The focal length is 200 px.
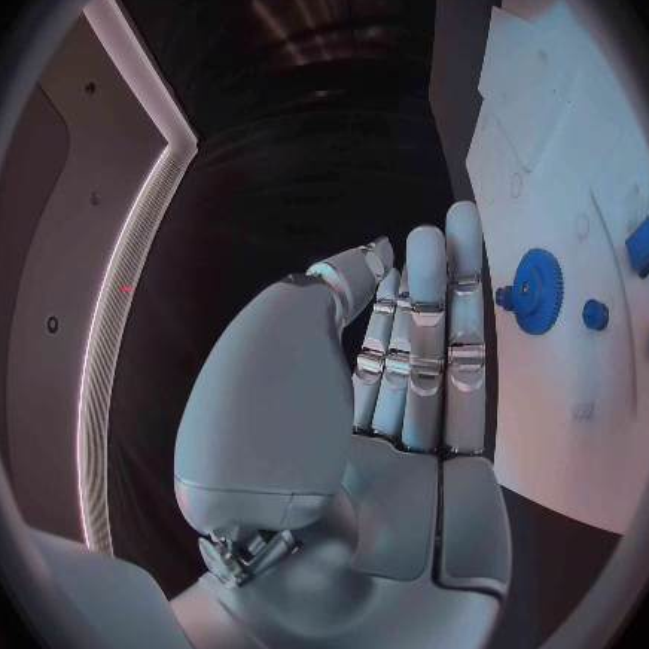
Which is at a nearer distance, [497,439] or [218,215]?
[497,439]

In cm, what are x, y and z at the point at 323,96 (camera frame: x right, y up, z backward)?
(-1.5, 131.5, -109.2)

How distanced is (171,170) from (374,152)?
5.412 ft

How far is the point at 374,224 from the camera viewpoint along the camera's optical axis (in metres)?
0.788

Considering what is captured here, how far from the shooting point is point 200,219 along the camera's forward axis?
107.2 cm

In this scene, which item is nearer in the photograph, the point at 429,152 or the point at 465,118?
the point at 465,118

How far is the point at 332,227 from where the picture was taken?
82.5 centimetres

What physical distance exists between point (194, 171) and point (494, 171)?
190.1cm

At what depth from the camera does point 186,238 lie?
1.063 meters

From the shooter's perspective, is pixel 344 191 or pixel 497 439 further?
pixel 344 191

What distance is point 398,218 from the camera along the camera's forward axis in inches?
30.47

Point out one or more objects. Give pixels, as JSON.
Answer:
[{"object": "board", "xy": [545, 416]}]

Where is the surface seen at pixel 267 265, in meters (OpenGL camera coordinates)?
(-0.252, 0.206, -0.852)

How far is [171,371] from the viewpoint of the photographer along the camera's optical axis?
87.1 centimetres

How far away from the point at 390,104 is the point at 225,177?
3.763 feet

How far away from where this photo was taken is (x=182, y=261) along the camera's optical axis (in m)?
1.022

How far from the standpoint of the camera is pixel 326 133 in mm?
995

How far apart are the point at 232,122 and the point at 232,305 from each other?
1.477m
